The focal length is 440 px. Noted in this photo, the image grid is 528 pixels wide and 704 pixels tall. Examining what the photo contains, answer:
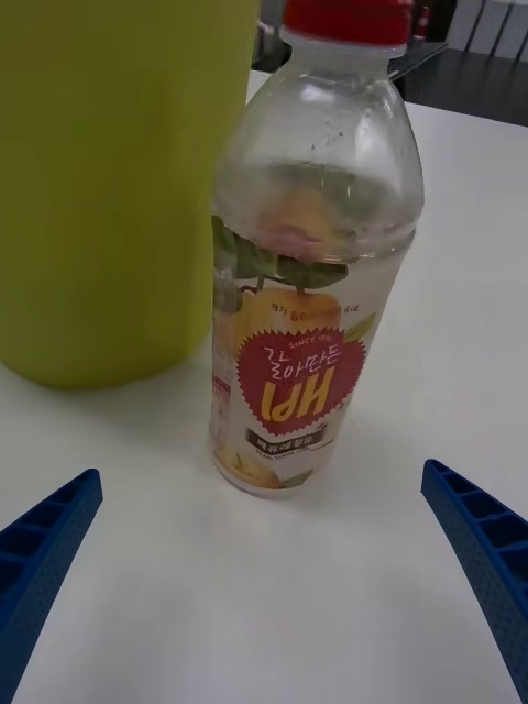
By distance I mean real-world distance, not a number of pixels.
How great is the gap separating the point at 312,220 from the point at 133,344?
15.4cm

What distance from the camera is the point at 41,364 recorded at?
9.48 inches

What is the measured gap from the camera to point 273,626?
0.176 meters

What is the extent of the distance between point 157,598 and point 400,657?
0.333 feet

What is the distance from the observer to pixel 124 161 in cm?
16.5

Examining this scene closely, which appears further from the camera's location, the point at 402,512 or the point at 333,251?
the point at 402,512

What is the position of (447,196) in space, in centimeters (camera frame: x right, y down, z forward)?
(20.9, -17.7, 47.8)

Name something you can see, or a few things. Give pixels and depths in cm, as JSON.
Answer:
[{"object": "bottle", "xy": [309, 274], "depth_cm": 12.3}, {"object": "green bin", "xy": [109, 186], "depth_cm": 17.0}]

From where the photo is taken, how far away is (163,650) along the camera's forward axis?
0.167 m

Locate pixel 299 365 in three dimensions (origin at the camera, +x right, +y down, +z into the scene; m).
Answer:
(0.014, 0.004, 0.149)

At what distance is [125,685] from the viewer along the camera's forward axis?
6.23 inches

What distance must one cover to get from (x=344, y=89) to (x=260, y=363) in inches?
3.41

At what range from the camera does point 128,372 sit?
0.255m

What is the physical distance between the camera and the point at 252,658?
0.549 ft

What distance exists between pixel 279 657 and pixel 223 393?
10.6 cm

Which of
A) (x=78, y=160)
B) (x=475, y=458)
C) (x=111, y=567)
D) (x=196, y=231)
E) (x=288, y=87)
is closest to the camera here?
(x=288, y=87)

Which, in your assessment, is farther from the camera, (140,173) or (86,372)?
(86,372)

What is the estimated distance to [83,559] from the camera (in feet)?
0.620
